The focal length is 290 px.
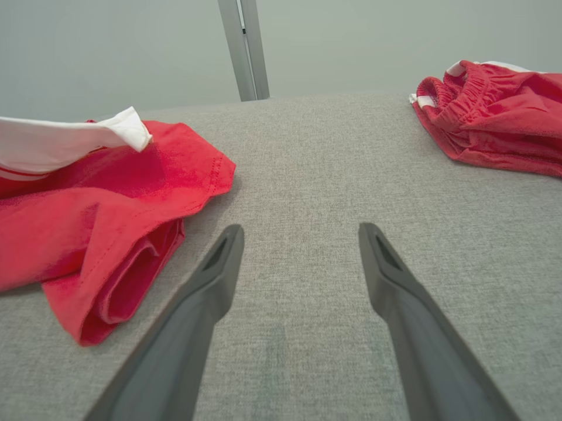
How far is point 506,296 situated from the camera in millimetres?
140

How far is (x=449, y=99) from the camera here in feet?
0.830

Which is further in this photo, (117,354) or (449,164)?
(449,164)

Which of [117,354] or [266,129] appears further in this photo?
[266,129]

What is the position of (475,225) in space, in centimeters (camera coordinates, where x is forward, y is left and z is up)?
(17.3, -12.0, -1.0)

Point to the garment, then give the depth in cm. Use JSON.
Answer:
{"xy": [62, 233], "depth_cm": 16.4}

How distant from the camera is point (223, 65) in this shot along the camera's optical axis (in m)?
0.653

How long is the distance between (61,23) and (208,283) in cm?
81.0

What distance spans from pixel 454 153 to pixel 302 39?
0.521 m

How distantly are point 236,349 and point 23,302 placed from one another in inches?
5.42

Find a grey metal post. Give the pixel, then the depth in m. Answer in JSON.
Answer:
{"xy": [243, 50], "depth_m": 0.634}

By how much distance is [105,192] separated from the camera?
171mm

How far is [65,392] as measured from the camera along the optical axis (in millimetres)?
135

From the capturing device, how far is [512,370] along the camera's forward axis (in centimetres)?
11.7

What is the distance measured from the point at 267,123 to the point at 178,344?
0.273 m

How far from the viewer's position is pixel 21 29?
2.007 ft

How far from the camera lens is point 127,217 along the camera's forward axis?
0.152 metres

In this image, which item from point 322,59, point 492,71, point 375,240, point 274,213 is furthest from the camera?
point 322,59

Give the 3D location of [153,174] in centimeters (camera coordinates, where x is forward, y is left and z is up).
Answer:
(21.6, 9.5, 2.7)
